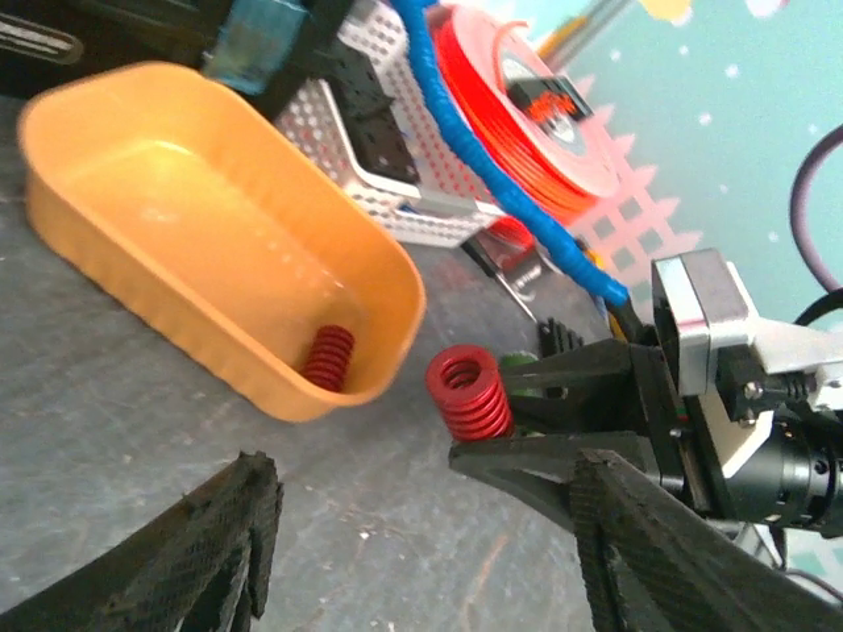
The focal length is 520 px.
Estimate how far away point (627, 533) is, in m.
0.078
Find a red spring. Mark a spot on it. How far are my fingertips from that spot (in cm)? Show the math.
Where the fingertips would meet: at (433, 502), depth ≈ 9.5 cm
Red spring: at (464, 378), depth ≈ 22.0 cm
Forward = object depth − fingertip depth = 22.0 − 9.5 = 12.5 cm
Right of the fingertips ≈ 1.4 cm
Down from the fingertips ≈ -0.9 cm
Distance = √(forward² + right² + down²) = √(12.5² + 1.4² + (-0.9)²) = 12.6 cm
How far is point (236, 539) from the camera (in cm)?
8.3
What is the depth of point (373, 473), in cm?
36.4
